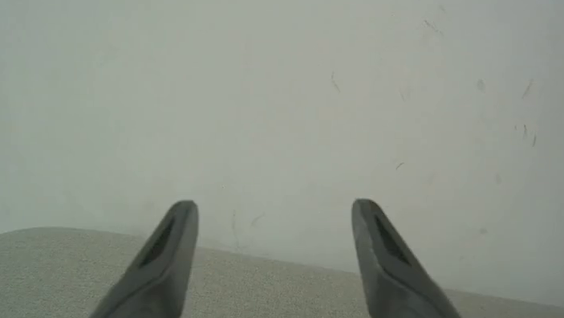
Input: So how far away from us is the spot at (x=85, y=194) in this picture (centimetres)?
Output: It's 65.9 centimetres away.
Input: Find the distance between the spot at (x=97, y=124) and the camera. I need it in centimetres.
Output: Roughly 62.1 centimetres from the viewpoint.
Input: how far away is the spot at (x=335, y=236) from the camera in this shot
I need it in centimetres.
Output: Its depth is about 63.7 centimetres.
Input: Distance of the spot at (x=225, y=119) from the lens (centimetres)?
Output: 59.9 centimetres from the camera.
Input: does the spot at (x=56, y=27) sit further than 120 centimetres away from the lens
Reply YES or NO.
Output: NO
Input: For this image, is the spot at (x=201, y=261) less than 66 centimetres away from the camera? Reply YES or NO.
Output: YES
